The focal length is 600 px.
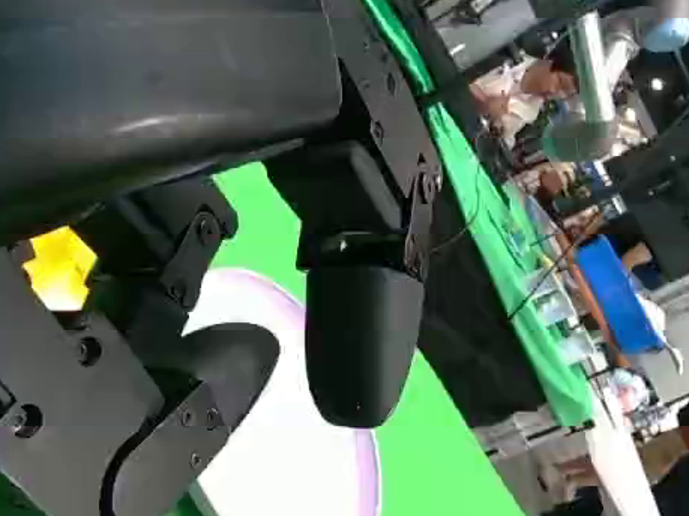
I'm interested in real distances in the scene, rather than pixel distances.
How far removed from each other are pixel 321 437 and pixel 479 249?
2.321 feet

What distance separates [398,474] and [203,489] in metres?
0.262

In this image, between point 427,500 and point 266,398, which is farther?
point 427,500

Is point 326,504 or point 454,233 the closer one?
point 326,504

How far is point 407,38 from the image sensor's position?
990 mm

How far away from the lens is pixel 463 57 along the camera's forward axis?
57.28 inches

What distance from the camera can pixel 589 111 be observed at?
5.321 feet

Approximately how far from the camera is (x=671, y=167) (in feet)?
7.992

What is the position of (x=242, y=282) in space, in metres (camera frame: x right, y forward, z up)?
(-0.065, 0.377, -0.016)

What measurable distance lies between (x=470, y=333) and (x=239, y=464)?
85.1 cm

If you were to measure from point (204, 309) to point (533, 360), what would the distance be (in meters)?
0.894

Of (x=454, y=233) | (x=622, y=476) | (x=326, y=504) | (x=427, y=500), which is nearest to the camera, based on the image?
(x=326, y=504)

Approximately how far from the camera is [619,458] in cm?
146.7

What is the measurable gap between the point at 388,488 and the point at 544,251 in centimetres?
109.9

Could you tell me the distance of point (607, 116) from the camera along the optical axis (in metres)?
1.607

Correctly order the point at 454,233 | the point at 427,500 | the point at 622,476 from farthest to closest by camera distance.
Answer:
the point at 622,476, the point at 454,233, the point at 427,500

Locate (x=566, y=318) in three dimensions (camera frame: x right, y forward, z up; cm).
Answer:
(43.2, 114.0, -11.9)

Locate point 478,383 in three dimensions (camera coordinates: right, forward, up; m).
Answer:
(0.265, 1.160, -0.250)

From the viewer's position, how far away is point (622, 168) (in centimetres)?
254.1

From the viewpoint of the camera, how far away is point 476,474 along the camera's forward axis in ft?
2.114

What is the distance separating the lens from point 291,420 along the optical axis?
38.6 cm

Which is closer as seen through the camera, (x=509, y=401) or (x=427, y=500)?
(x=427, y=500)

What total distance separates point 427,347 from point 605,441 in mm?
603
